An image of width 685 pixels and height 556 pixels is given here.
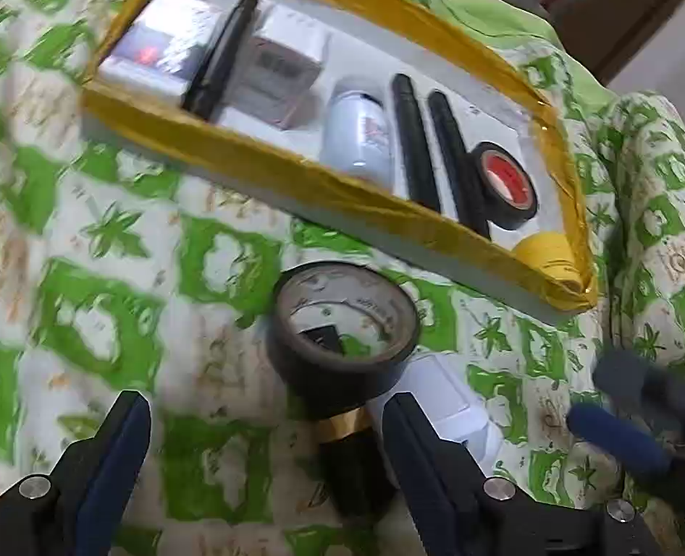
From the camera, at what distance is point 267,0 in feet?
0.881

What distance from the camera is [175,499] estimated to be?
0.389 feet

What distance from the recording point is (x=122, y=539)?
103mm

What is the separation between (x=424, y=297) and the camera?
218 millimetres

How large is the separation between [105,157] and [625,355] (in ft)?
0.684

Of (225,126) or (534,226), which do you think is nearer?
(225,126)

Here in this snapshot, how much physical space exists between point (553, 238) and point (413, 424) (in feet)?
0.602

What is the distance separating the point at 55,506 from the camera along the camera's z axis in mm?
61

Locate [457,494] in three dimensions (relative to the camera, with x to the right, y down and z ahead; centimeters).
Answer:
(2.4, 4.1, 7.7)

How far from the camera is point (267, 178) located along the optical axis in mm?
174

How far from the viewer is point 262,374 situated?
0.526 feet

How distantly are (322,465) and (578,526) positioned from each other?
10.6 centimetres

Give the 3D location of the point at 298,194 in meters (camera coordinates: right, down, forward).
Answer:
(-0.018, -0.035, 0.182)

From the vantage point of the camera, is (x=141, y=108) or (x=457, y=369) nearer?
(x=141, y=108)

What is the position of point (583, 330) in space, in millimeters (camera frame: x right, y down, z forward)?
(178, 37, 290)

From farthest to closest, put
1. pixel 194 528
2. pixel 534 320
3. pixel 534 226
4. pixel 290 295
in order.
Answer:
pixel 534 226, pixel 534 320, pixel 290 295, pixel 194 528

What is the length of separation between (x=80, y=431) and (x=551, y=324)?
26.2 cm

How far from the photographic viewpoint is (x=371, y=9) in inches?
10.95

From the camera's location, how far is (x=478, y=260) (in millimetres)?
208

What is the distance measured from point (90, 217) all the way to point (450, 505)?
0.480ft

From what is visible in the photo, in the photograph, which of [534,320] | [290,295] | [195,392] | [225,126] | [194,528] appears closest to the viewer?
[194,528]

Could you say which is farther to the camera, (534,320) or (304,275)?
(534,320)

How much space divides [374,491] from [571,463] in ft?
0.517
